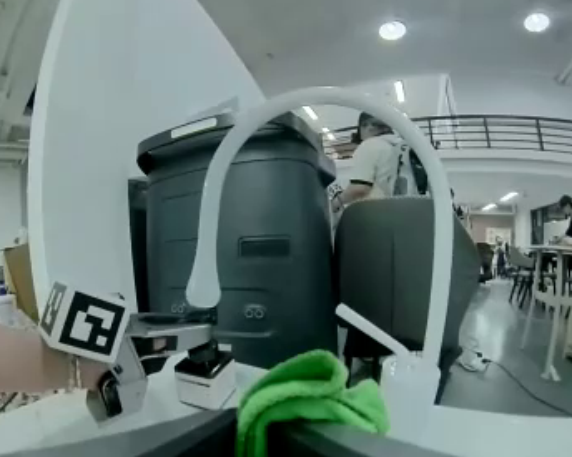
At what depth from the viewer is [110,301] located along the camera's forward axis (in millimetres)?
193

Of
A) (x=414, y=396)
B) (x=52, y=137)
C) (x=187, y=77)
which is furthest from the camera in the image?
(x=187, y=77)

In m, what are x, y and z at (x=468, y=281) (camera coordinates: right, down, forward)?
(0.472, 0.114, 0.575)

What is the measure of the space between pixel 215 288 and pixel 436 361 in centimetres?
20.7

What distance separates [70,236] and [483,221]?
20.078ft

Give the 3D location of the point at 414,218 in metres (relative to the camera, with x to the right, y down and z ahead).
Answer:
(0.323, -0.034, 0.617)

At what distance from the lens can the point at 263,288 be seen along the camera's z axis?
58.3 centimetres

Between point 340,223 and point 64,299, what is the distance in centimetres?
66.8

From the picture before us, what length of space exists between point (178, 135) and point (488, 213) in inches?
232.05

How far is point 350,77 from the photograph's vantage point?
17.014 feet

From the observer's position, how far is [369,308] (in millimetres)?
713

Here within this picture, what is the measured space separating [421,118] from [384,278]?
218.06 inches

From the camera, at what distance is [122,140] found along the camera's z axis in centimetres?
64.8

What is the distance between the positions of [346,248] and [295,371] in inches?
26.04

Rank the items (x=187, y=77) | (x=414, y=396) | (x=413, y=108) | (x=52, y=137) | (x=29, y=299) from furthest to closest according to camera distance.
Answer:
(x=413, y=108) > (x=187, y=77) > (x=29, y=299) > (x=52, y=137) > (x=414, y=396)

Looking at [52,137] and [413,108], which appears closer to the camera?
[52,137]

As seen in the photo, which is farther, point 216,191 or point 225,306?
point 225,306

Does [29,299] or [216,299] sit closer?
[216,299]

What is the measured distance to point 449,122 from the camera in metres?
4.762

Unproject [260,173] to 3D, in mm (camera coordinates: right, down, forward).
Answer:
(-60, -132, 610)

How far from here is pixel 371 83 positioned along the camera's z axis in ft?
17.424

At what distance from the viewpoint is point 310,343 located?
58.3 cm

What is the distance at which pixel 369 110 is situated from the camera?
19.9 cm
